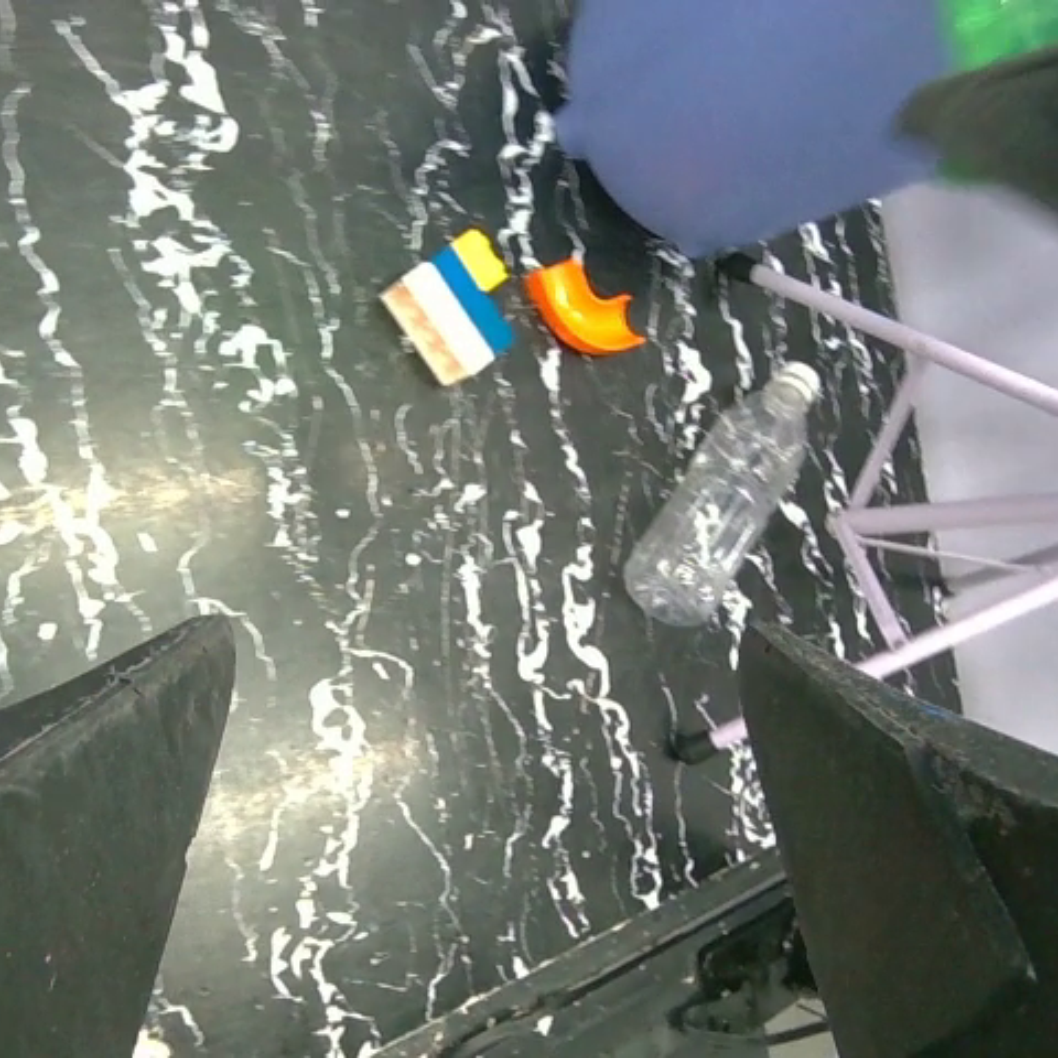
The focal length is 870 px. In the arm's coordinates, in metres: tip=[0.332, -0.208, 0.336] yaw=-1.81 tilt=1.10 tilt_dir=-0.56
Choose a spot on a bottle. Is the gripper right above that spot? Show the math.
Bottle: at (684, 563)
Spot straight below the gripper: (134, 645)
Offset right in the image ≈ 0.297 m
Offset up in the image ≈ 0.054 m
Image right, in the arm's axes = (cos(yaw), sin(yaw)) = (cos(-1.81), sin(-1.81)) = (-0.237, -0.972)
Image up, in the arm's axes = (-sin(yaw), cos(yaw)) = (0.972, -0.237)
Move = offset right × image right + offset up × image up = 0.297 × (-0.237, -0.972) + 0.054 × (0.972, -0.237) = (-0.018, -0.301) m
Goal = tip + move = (0.332, -0.208) + (-0.018, -0.301) = (0.314, -0.509) m
Distance to move = √((-0.018)² + (-0.301)²) = 0.302 m
Lined up (within 0.02 m)? 0.302 ≥ 0.02, so no
